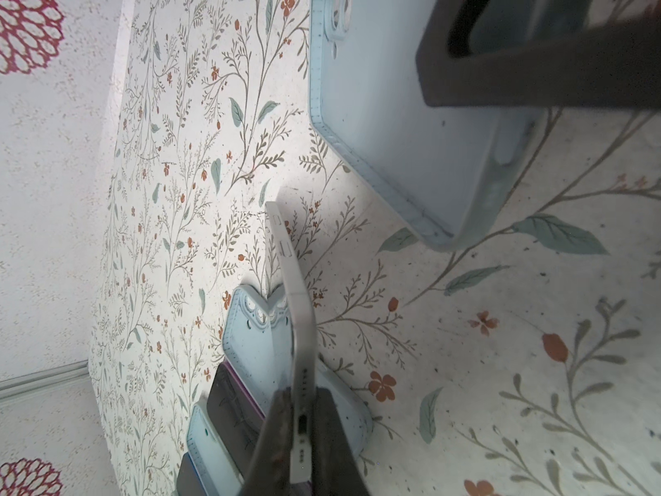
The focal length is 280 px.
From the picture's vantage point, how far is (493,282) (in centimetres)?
13.9

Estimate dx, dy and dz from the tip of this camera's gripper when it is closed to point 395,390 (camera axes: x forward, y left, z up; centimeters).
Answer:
(7.5, -4.8, -2.8)

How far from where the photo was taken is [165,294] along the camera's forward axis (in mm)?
359

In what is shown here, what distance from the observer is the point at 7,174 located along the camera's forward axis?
1.400ft

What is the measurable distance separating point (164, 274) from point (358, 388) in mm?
306

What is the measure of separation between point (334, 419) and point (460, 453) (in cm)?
10.9

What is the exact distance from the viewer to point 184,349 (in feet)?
1.089

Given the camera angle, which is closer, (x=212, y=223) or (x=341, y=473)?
(x=341, y=473)

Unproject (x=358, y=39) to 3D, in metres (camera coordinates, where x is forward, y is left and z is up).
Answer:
(0.139, -0.013, 0.096)

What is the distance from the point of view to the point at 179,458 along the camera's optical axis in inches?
13.64

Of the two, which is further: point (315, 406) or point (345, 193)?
point (345, 193)

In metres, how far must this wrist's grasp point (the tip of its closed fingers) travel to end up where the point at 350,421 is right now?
0.105

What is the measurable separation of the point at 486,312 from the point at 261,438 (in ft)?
0.380

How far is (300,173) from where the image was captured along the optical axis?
20.8 centimetres

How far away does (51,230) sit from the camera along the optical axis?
1.678 feet

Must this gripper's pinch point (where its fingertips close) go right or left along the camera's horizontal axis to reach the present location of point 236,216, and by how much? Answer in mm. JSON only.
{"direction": "left", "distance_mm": 81}

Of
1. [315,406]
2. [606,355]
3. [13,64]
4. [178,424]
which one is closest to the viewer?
[315,406]

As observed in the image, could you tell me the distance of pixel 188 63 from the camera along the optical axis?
30.5cm

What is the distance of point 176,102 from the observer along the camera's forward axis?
0.326 m

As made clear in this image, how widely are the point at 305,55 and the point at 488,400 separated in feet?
0.751

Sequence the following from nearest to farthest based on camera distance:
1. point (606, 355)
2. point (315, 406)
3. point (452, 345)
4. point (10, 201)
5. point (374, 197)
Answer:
point (315, 406), point (606, 355), point (452, 345), point (374, 197), point (10, 201)

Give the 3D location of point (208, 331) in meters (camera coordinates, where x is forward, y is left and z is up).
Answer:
(0.295, 0.136, -0.086)

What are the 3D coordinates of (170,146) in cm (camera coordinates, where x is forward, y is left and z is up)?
(33.9, 20.7, 12.2)

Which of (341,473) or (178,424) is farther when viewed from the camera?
(178,424)

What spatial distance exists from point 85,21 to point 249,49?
411mm

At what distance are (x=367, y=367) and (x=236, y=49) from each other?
27.8cm

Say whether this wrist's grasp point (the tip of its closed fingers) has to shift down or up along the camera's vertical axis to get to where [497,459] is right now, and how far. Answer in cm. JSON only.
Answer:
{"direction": "down", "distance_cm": 4.2}
